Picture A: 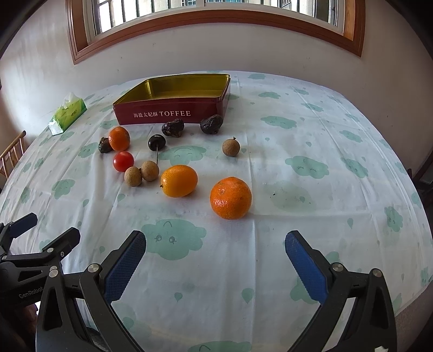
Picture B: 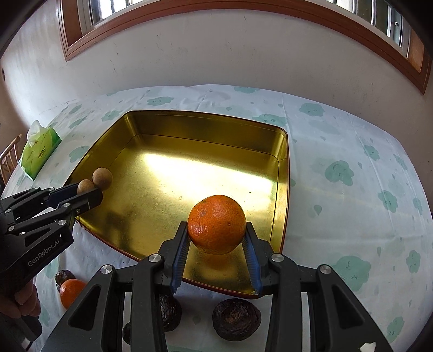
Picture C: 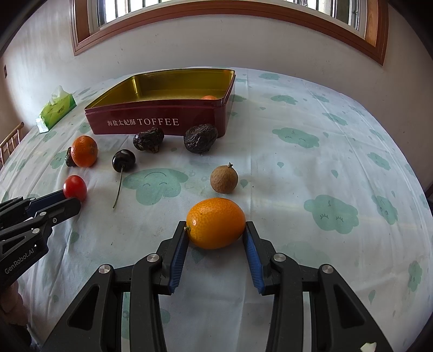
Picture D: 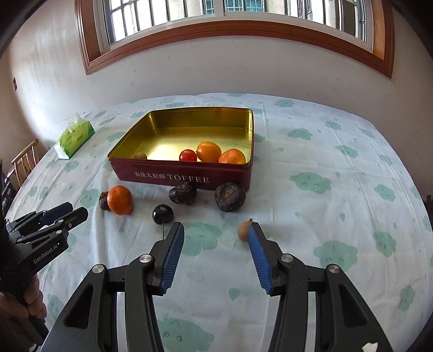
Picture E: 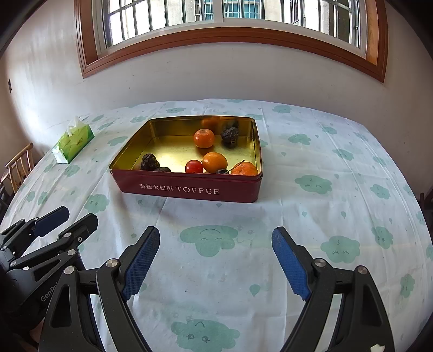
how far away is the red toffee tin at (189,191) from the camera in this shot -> About 9.1 inches
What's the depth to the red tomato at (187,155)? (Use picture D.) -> About 9.9 inches
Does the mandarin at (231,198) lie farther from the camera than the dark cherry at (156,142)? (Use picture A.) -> No
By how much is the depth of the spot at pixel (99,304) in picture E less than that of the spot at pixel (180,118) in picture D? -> 8.9 inches
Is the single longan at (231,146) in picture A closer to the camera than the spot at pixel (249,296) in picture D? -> No
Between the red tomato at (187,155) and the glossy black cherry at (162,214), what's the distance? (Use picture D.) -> About 3.9 inches
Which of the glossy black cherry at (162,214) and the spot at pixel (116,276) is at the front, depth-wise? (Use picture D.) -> The spot at pixel (116,276)
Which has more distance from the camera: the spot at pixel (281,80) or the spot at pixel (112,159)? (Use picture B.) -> The spot at pixel (281,80)
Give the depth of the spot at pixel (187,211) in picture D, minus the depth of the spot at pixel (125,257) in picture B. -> 2.9 inches
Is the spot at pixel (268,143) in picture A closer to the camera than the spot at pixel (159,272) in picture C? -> No
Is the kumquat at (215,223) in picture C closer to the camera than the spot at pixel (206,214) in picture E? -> Yes
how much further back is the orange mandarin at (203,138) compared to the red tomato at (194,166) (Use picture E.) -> About 2.3 inches
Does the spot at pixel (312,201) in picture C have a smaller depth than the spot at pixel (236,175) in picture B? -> Yes
